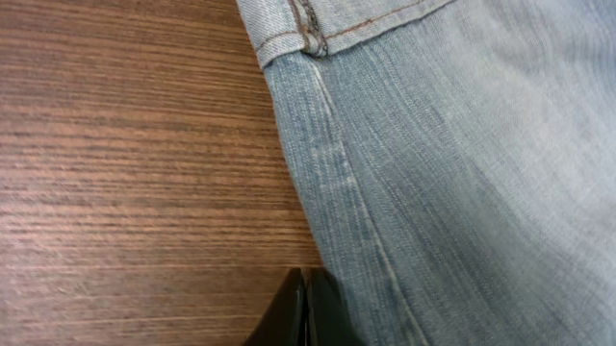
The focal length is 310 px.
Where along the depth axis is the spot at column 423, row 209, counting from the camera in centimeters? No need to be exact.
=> 11 cm
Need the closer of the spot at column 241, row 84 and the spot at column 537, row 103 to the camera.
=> The spot at column 241, row 84
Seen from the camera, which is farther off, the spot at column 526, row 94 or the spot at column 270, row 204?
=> The spot at column 526, row 94
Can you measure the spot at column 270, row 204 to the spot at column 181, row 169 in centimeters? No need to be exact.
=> 3 cm
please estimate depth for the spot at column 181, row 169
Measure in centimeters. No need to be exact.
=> 10 cm
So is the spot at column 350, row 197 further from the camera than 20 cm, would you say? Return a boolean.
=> False
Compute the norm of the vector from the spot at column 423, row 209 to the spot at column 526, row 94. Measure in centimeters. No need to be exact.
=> 7 cm
